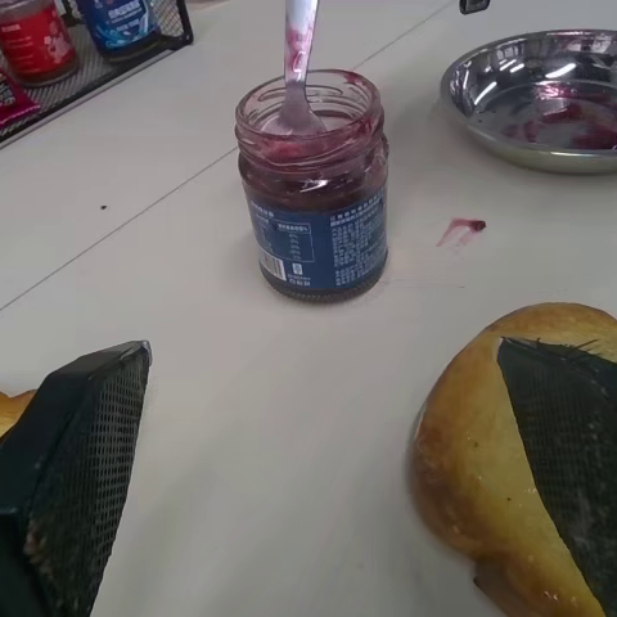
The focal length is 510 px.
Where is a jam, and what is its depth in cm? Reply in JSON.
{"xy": [314, 187], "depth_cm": 17.4}
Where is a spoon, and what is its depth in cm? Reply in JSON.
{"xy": [297, 118], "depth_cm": 18.0}
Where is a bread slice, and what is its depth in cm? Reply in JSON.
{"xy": [474, 489], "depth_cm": 14.0}
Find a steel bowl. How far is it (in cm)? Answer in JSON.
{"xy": [571, 102], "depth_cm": 29.3}
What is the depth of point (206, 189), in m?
0.29
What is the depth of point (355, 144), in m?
0.17
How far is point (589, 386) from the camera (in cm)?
7.2
